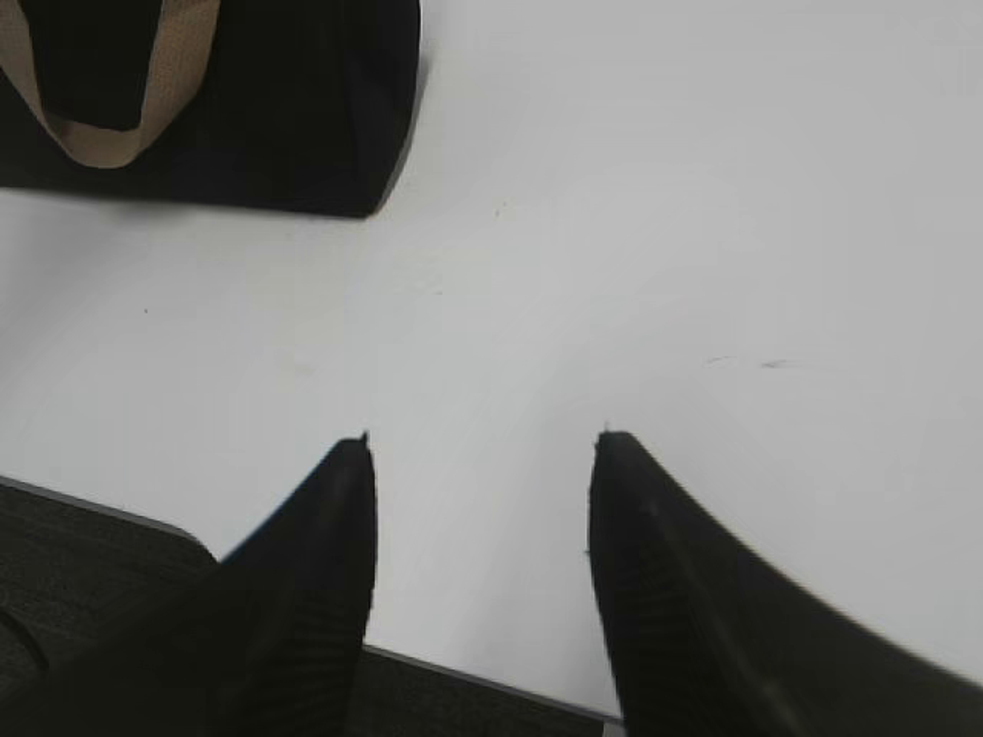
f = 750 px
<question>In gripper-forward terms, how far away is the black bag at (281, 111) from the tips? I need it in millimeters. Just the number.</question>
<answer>287</answer>
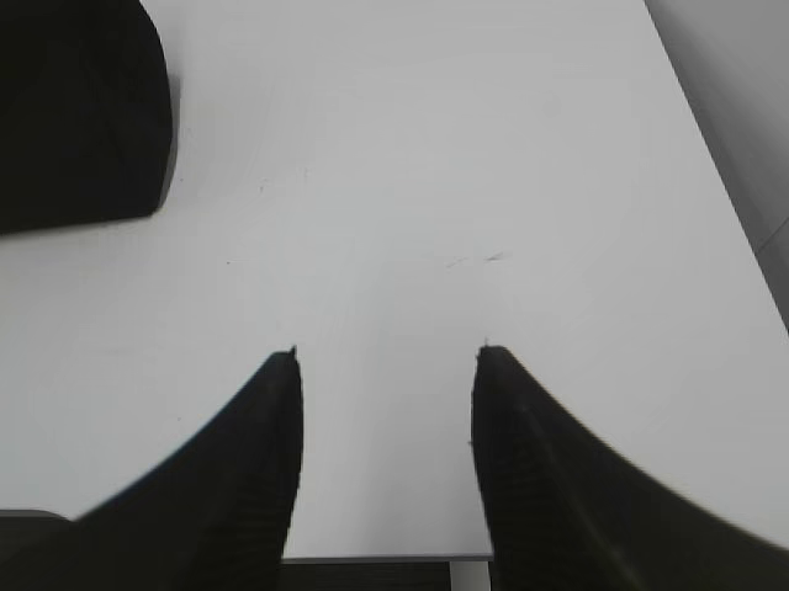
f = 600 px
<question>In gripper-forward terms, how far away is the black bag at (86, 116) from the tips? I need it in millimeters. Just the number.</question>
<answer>255</answer>
